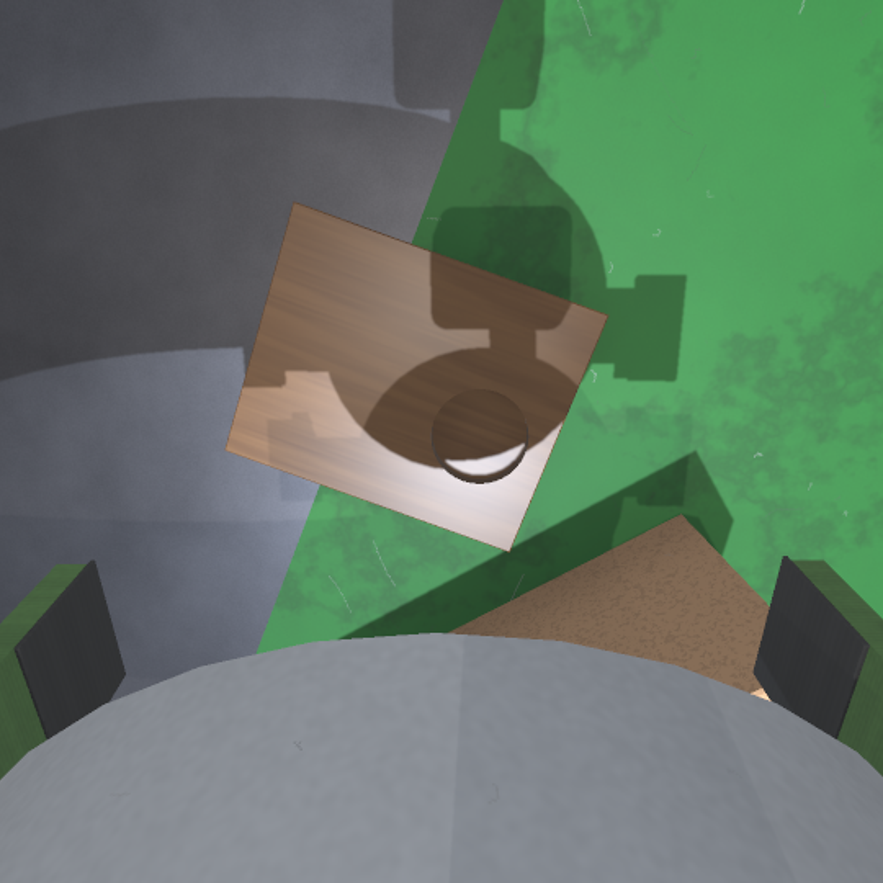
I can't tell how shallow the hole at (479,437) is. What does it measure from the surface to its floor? about 0.6 cm
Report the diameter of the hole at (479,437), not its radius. about 3.4 cm
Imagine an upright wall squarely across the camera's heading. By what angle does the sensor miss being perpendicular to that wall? about 14°
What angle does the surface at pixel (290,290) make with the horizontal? about 0°
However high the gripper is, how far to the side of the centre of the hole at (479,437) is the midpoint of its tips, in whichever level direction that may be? about 0.9 cm
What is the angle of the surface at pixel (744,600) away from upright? about 0°
